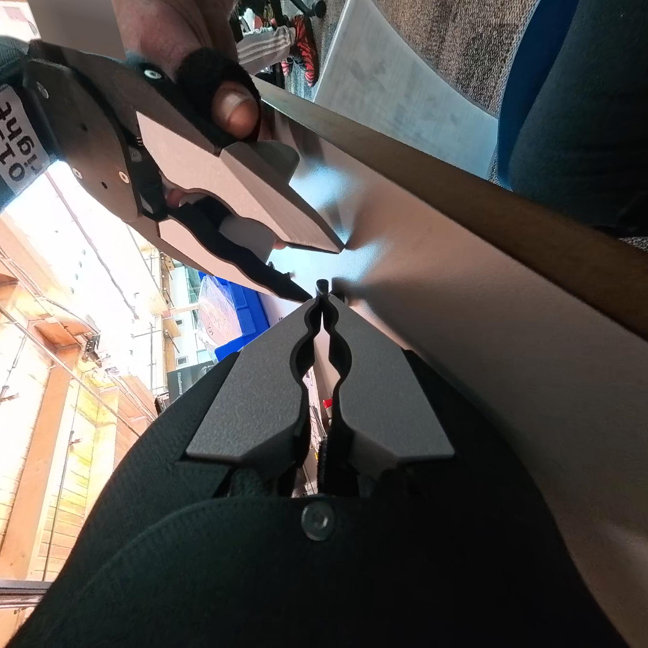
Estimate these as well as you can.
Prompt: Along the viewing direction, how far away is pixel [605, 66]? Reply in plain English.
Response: The depth is 19.4cm.

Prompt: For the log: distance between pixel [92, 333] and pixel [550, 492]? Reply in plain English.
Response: Estimated: 569.5cm.

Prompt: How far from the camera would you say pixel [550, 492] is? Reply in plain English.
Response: Estimated at 6.8cm.

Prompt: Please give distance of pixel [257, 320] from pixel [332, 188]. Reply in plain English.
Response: Close to 39.9cm.

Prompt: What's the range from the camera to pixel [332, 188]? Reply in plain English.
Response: Roughly 13.7cm.

